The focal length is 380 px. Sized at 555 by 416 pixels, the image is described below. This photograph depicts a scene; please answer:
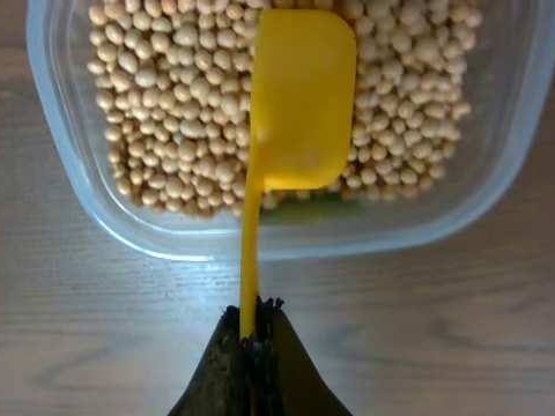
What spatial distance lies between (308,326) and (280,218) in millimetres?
142

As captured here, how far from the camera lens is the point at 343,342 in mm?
288

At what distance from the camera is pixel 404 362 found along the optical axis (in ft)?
0.998

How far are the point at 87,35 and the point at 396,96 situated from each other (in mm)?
113

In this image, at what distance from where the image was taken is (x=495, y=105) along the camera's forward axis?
0.137 metres

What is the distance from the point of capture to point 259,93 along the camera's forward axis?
0.131m

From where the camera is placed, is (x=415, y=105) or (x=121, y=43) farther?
(x=415, y=105)

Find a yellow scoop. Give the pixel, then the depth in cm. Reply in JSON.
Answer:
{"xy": [302, 97], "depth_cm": 13.2}

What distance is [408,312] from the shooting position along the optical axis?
0.277 metres

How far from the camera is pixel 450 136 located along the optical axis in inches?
6.00

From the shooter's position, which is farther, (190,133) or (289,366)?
(190,133)

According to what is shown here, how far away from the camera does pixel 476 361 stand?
30.9 centimetres

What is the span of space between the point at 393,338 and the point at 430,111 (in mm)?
198

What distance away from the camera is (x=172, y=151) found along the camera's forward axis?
0.469 ft

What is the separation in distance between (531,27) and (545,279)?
21.0cm

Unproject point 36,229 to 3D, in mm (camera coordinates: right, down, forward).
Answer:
(-151, 13, 221)

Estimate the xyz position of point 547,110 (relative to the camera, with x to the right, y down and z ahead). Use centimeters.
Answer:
(14.2, -5.2, 21.1)

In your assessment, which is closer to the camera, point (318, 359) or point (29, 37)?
point (29, 37)

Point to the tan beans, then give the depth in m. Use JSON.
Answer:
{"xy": [177, 105], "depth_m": 0.137}
